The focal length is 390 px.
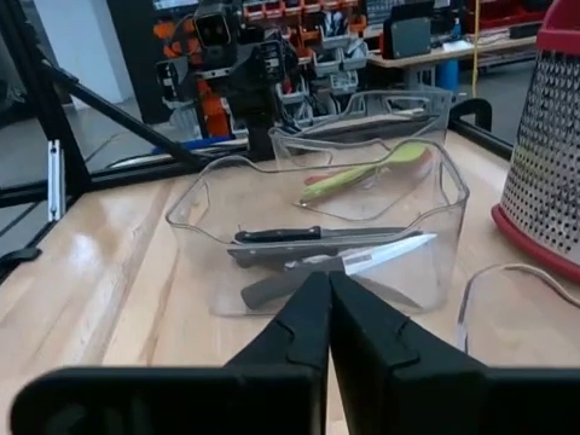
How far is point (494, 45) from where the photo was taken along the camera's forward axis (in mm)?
2248

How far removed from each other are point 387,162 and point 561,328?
0.346m

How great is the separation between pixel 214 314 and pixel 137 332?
0.253 ft

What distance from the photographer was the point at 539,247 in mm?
374

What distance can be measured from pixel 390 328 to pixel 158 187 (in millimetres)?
724

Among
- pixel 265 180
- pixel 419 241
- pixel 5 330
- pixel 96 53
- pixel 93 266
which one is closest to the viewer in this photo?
pixel 419 241

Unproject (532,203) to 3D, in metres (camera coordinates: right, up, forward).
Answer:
(0.234, 0.013, 0.377)

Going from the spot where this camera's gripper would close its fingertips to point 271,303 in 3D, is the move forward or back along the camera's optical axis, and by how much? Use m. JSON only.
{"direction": "forward", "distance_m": 0.271}

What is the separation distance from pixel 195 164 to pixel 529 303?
0.608 metres

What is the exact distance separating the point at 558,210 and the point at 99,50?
15.864 feet

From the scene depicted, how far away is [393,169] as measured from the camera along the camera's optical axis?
60.1 cm

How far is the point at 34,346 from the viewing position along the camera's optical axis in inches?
15.24

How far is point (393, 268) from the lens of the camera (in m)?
0.366

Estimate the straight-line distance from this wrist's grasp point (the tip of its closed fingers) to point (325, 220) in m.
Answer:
0.418

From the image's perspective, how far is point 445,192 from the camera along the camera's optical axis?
0.542 m

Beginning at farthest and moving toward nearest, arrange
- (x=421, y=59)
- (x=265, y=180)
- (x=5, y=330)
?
(x=421, y=59), (x=265, y=180), (x=5, y=330)

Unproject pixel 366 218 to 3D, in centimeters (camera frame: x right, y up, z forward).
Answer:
(10.0, -0.1, 51.5)

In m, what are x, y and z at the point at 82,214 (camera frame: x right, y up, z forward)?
(-0.363, 0.005, 0.680)

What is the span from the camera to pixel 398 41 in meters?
2.164

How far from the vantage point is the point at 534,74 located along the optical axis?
35.9 cm

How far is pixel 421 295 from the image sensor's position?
36.7 cm

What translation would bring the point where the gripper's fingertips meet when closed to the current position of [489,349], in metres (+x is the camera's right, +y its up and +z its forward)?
(0.146, -0.084, 0.195)

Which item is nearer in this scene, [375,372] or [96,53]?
[375,372]

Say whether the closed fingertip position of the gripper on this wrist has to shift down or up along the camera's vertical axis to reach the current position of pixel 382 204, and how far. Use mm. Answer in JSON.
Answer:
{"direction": "up", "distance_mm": 37}

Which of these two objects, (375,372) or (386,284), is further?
(386,284)

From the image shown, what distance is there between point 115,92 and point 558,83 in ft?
15.648

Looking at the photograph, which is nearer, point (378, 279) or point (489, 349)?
point (489, 349)
